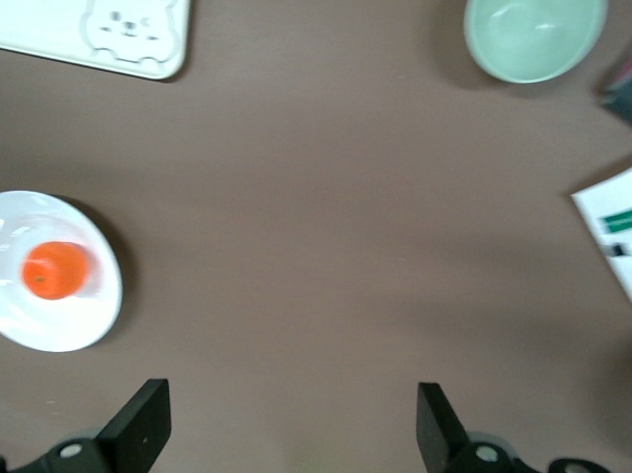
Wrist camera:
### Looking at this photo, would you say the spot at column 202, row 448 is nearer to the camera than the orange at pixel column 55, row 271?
Nope.

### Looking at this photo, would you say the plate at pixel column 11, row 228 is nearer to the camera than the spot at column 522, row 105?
Nope.

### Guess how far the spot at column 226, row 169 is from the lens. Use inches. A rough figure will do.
21 inches.

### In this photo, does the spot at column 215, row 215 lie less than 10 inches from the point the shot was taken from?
Nope.

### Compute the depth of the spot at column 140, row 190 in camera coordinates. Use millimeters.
546 millimeters.

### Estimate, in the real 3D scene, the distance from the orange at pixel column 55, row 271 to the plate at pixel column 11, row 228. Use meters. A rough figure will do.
0.11 meters.

